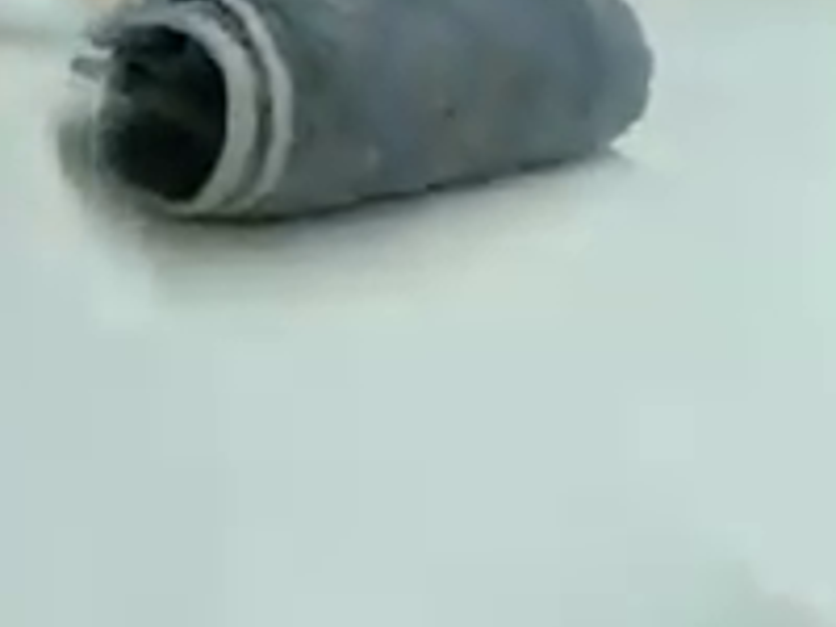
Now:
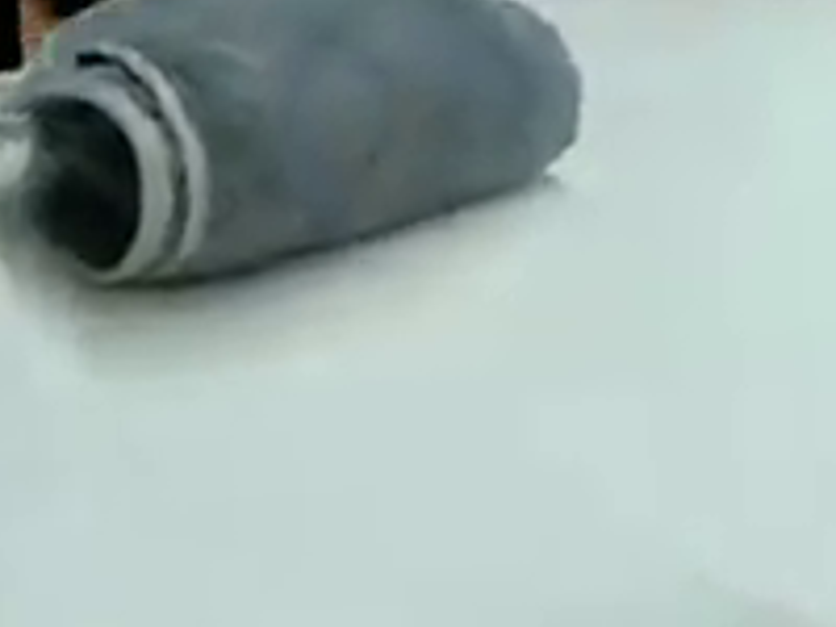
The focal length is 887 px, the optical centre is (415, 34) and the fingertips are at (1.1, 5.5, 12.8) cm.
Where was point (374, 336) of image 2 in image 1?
[441, 284]
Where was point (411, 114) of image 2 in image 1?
[493, 73]
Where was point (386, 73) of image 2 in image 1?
[473, 29]
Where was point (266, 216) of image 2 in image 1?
[345, 150]
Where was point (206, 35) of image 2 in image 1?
out of view
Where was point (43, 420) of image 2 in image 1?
[104, 354]
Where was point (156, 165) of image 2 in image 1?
[244, 93]
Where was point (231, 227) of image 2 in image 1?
[311, 160]
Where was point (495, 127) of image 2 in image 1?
[565, 97]
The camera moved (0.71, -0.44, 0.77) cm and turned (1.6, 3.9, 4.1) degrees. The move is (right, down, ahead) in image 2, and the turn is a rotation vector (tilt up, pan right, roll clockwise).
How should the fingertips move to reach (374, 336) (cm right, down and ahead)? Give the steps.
Same point in image 1: (441, 284)
Lens distortion: too large to triangulate
Depth ~ 22.6 cm
Right of the camera ~ -1.1 cm
Down from the camera ~ 8.0 cm
From the fingertips = (right, down, depth) - fingertips = (-1.1, 8.0, 22.6) - (1.1, 5.5, 12.8) = (-2.2, 2.5, 9.8) cm
Between the fingers? no
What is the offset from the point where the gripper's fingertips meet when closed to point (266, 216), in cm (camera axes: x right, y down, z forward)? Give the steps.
Same point in image 1: (345, 150)
Lens distortion: too large to triangulate
Depth ~ 24.8 cm
Right of the camera ~ -4.3 cm
Down from the camera ~ 5.2 cm
From the fingertips = (right, down, depth) - fingertips = (-4.3, 5.2, 24.8) - (1.1, 5.5, 12.8) = (-5.4, -0.3, 12.0) cm
Between the fingers? no
